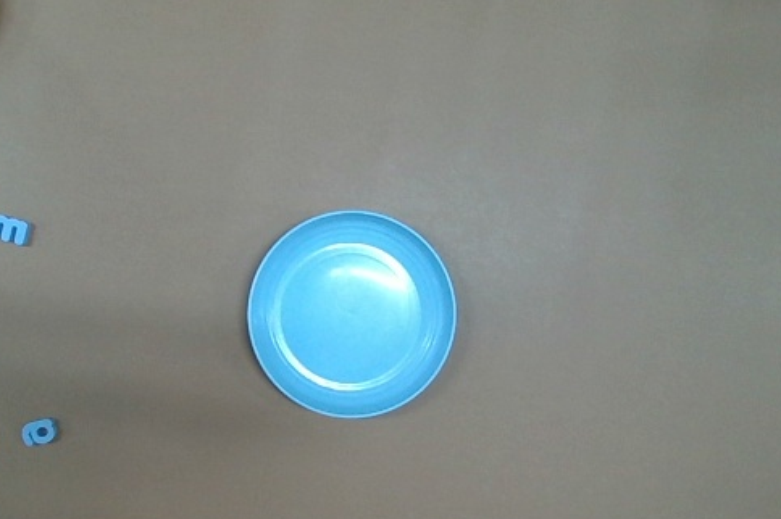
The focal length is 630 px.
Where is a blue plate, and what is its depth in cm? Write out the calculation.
Location: (352, 295)
Opposite edges: (249, 314), (455, 314)
Size in pixels = 455 - 249 = 206 px
True size ~ 19.6 cm
Distance from the camera = focal length * true size / size in pixels = 630 * 19.6 / 206 = 59.9 cm
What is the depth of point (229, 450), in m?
0.626
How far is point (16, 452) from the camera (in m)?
0.629
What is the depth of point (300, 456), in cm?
62.5
